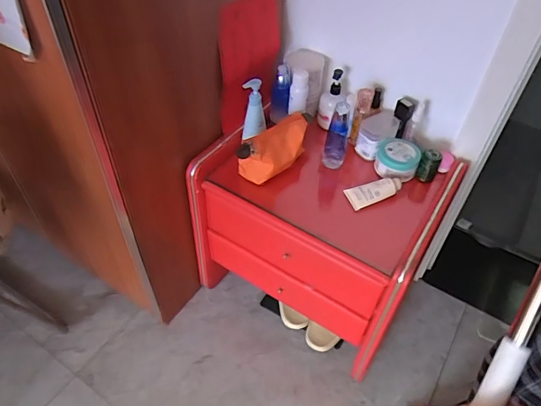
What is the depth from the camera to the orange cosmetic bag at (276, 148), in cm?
96.4
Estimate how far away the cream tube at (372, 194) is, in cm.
93.6
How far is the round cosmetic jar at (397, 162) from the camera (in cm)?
97.8
